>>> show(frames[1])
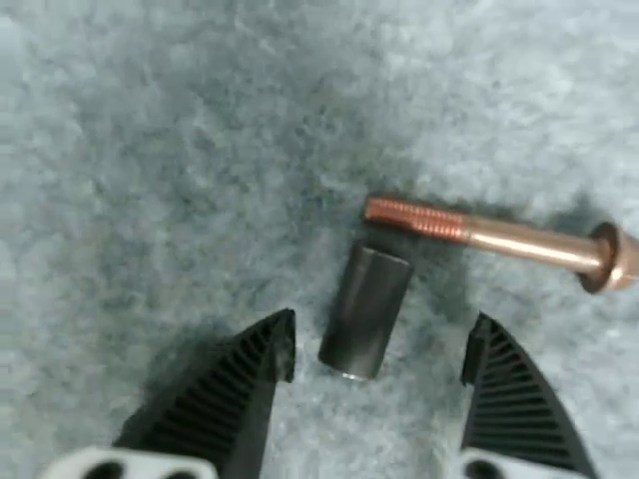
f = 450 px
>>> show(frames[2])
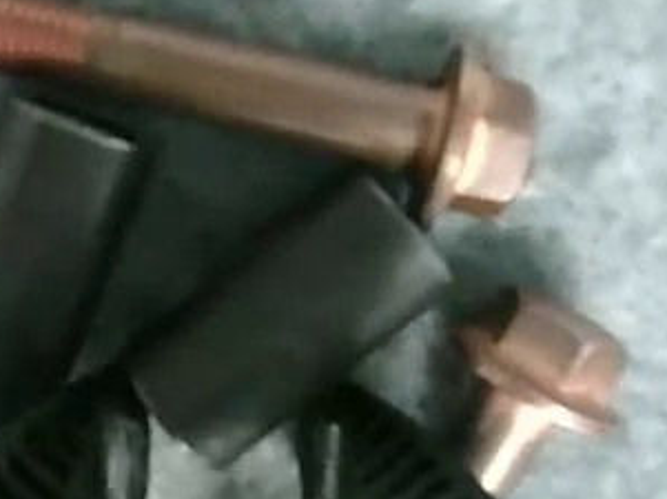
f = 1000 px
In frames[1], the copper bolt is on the right.
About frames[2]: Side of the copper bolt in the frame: left.
